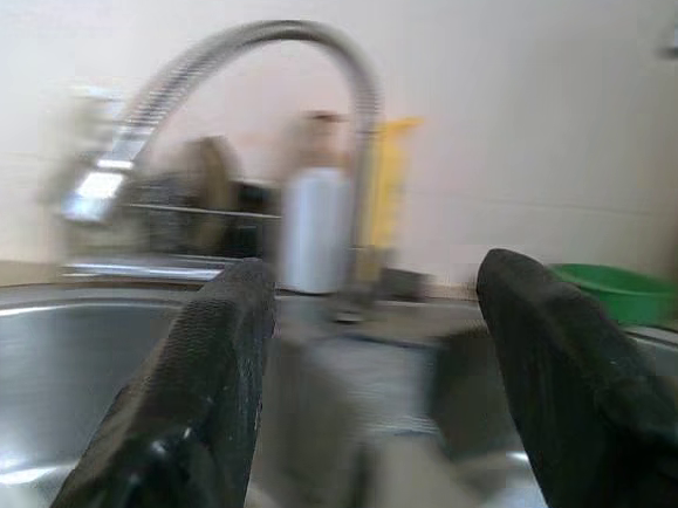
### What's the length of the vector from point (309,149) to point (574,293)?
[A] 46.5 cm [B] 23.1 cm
A

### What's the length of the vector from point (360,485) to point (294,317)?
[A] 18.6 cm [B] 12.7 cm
A

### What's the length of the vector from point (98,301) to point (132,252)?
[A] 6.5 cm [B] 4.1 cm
A

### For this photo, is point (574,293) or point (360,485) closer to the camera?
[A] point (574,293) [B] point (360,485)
A

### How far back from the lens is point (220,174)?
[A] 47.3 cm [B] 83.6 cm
A

